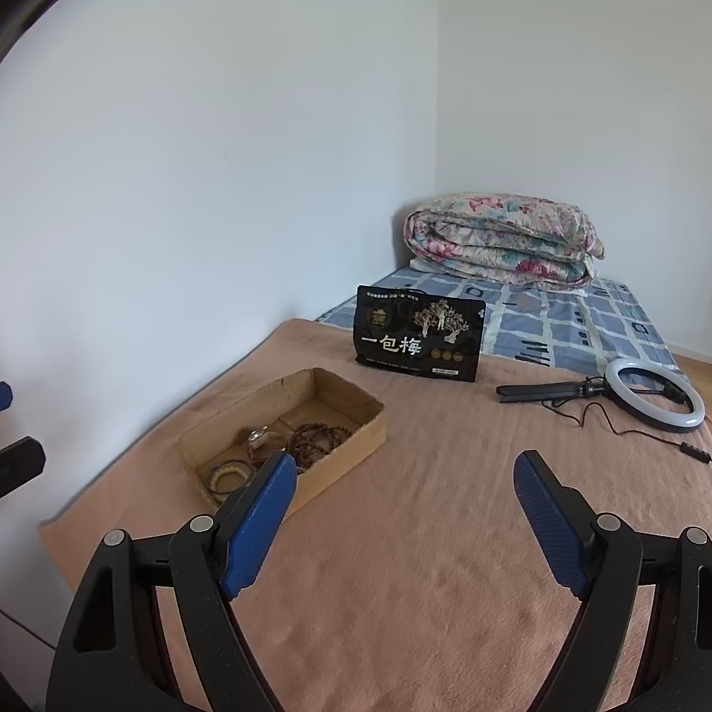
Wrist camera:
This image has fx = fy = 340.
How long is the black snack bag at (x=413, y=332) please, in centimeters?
23.1 cm
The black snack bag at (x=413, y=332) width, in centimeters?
15.0 cm
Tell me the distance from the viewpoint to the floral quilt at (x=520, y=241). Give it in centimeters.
109.0 cm
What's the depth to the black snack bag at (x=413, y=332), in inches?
23.5 in
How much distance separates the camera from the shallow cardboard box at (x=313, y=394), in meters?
0.542 m
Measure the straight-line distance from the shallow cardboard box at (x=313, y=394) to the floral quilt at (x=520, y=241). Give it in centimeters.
92.0 cm
